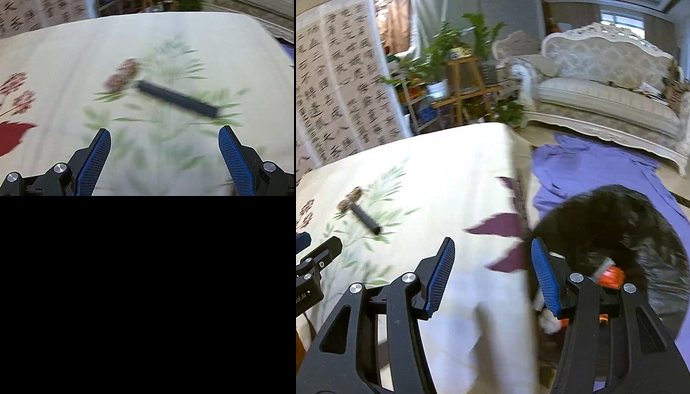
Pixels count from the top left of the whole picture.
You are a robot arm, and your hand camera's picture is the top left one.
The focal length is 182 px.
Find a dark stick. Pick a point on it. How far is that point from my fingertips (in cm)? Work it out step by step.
Where the fingertips would meet: pixel (164, 132), depth ≈ 13.1 cm
Dark stick: pixel (177, 98), depth ≈ 18.8 cm
Ahead = object depth - fingertip depth = 18.8 - 13.1 = 5.7 cm
Right of the fingertips ≈ 1.4 cm
Down from the fingertips ≈ -2.1 cm
Total distance = √(ahead² + right² + down²) = √(5.7² + 1.4² + (-2.1)²) = 6.2 cm
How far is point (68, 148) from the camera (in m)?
0.151
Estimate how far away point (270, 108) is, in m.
0.179
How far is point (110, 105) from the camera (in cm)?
19.1
